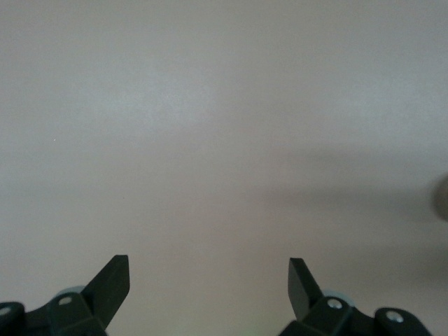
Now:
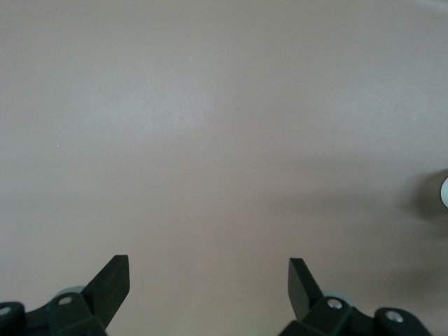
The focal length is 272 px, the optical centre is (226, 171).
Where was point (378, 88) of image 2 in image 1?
[388, 85]
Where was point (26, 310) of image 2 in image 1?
on the gripper
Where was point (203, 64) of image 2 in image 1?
[206, 56]
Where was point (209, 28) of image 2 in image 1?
[213, 19]
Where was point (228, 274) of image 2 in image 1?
[229, 273]
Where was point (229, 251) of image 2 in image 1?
[231, 250]
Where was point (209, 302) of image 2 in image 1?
[210, 301]
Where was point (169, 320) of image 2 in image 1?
[169, 319]
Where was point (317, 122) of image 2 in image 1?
[324, 119]
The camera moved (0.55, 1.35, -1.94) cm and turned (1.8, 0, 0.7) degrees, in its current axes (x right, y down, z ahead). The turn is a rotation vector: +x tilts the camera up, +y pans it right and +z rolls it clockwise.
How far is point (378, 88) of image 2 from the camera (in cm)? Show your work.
In image 1: (388, 85)
Lens distortion: small
With the camera's turn undone = (388, 85) rotated by (-1.8, 0, -0.7) degrees = (385, 92)
Parallax in x = 385 - 378 = 7 px, too small to triangulate
Estimated depth ≈ 59.3 cm
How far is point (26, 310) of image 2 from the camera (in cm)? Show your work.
In image 1: it moves with the camera, so can't triangulate
Estimated depth ≈ 69.2 cm
